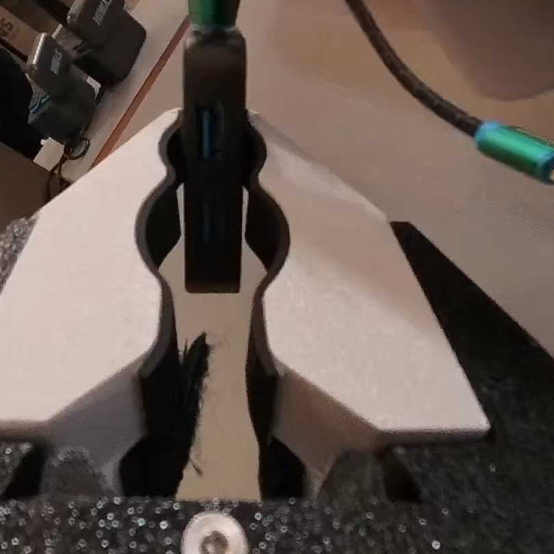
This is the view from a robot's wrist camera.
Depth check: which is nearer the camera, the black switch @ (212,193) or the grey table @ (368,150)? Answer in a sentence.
In this photo, of the black switch @ (212,193) and the grey table @ (368,150), the one closer to the camera is the black switch.
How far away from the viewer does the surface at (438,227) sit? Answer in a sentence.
Relative to the camera, the surface at (438,227) sits at a depth of 25.2 centimeters.
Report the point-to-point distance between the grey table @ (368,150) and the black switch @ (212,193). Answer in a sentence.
The 3D distance between the grey table @ (368,150) and the black switch @ (212,193) comes to 19.4 centimeters.
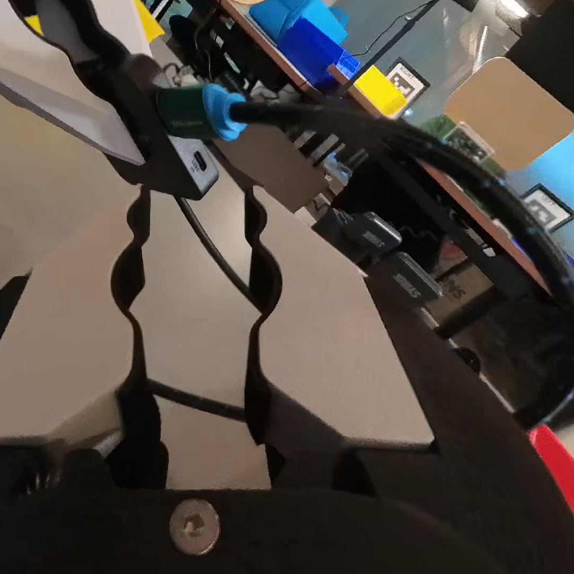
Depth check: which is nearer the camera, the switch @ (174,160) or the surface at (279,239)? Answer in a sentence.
In this photo, of the switch @ (174,160) and the surface at (279,239), the one closer to the camera is the surface at (279,239).
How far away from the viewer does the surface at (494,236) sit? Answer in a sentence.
Relative to the camera, the surface at (494,236) sits at a depth of 160.1 centimeters.
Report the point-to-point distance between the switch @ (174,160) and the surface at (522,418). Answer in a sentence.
The 3D distance between the switch @ (174,160) and the surface at (522,418) comes to 13.2 centimeters.
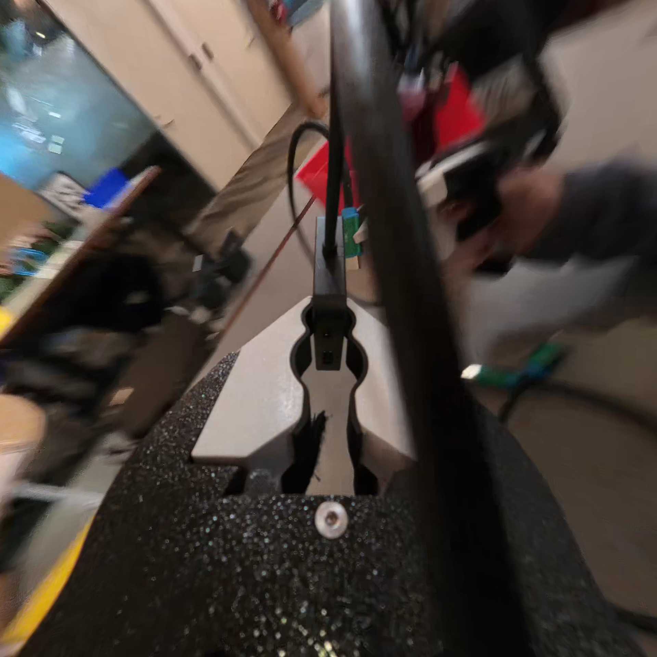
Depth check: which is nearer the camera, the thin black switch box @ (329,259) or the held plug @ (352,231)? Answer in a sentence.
In this photo, of the thin black switch box @ (329,259) and the held plug @ (352,231), the one closer to the camera is the thin black switch box.
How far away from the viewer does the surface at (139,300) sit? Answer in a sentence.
Relative to the camera, the surface at (139,300) sits at a depth of 185.5 centimeters.
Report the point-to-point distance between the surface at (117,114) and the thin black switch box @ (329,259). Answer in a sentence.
The 3D distance between the surface at (117,114) and the thin black switch box @ (329,259) comes to 436.2 centimeters.
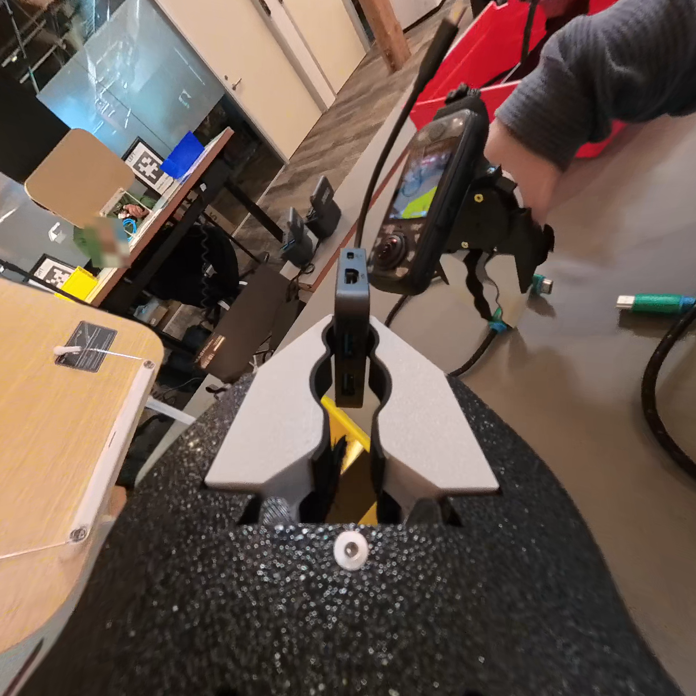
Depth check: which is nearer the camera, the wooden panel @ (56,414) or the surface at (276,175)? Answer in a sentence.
In this photo, of the wooden panel @ (56,414) and the surface at (276,175), the one closer to the camera is the wooden panel @ (56,414).
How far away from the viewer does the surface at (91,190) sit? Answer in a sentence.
Relative to the camera, the surface at (91,190) sits at a depth of 122.1 centimeters.
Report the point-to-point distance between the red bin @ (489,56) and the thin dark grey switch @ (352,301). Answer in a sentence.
The 3D distance between the red bin @ (489,56) and the thin dark grey switch @ (352,301) comes to 64.5 centimeters.
